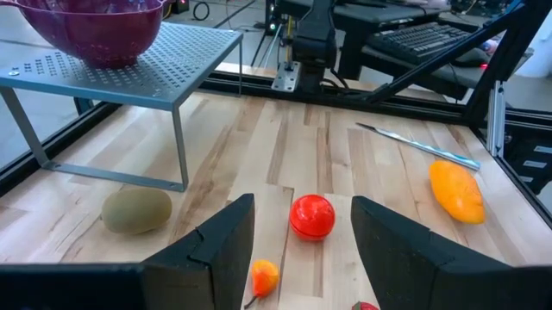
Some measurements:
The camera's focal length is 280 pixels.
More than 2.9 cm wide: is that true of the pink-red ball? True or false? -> True
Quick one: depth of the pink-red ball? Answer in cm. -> 31.7
